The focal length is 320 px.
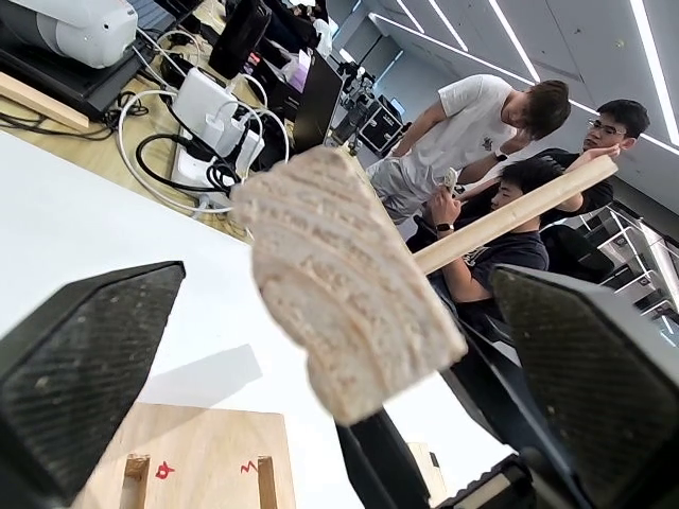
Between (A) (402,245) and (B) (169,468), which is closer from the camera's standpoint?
(A) (402,245)

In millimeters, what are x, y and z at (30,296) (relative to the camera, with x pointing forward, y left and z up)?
(232, 224, -24)

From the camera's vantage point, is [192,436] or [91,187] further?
[91,187]

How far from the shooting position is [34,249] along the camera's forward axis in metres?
0.26

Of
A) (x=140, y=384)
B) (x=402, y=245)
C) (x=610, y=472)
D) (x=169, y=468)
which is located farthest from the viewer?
(x=169, y=468)

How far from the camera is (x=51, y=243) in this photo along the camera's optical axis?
26.9cm

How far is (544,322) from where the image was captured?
7.0cm

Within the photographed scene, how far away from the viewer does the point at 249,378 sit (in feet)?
1.02

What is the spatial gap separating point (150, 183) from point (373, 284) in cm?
42.1

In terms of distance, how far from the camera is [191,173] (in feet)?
1.46

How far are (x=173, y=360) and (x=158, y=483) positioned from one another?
0.10 meters

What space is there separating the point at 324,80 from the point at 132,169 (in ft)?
1.73

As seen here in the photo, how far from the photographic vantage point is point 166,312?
85 millimetres

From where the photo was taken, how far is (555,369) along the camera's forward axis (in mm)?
67

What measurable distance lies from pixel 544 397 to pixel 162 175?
49.1 centimetres

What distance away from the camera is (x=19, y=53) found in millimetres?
358

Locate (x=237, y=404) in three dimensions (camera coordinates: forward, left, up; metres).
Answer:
(0.284, 0.089, -0.124)

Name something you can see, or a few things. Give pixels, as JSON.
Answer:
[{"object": "thinner bar", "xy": [509, 212]}]
